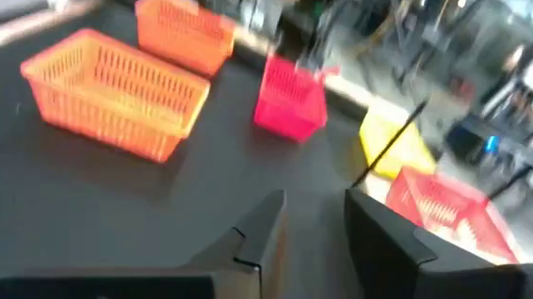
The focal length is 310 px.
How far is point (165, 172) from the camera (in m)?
0.336
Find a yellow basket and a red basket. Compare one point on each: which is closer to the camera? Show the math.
Yellow basket: pixel (384, 120), depth ≈ 64.6 cm
Red basket: pixel (447, 207), depth ≈ 42.7 cm
Comparison: 42.7 < 64.6
Closer to the camera: red basket
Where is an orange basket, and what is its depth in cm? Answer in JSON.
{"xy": [98, 76], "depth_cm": 37.3}
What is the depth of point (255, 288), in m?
0.058
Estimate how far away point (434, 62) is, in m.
3.939
